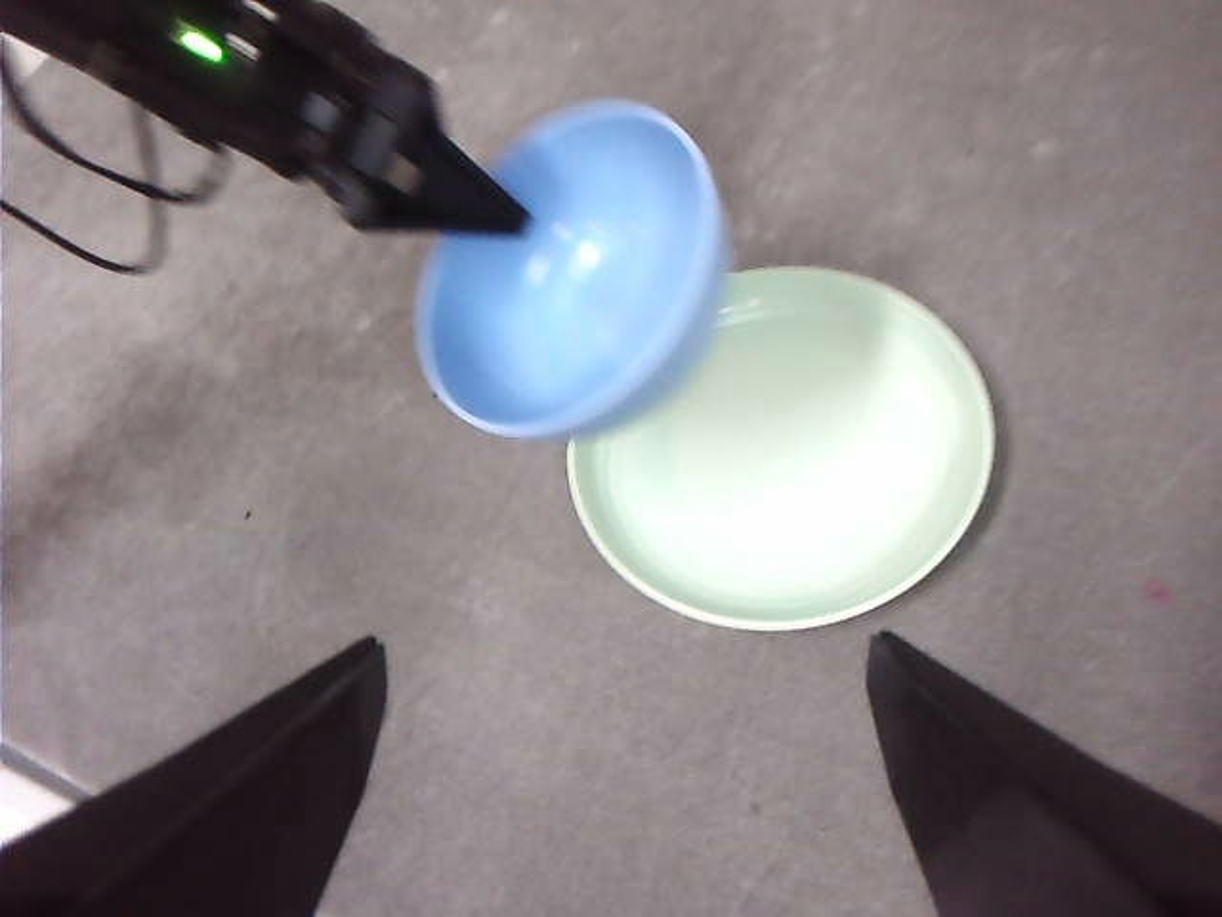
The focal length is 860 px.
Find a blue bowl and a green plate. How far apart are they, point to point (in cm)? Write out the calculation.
Blue bowl: at (562, 325), depth ≈ 40.2 cm
Green plate: at (812, 472), depth ≈ 42.6 cm
Difference across the image ≈ 14.0 cm
Depth difference = 42.6 − 40.2 = 2.4 cm
Straight-line distance = √(difference across the image² + depth difference²) = √(14.0² + 2.4²) = 14.2 cm
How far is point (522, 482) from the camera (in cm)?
45.8
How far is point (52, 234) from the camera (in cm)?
64.4
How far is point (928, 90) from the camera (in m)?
0.54
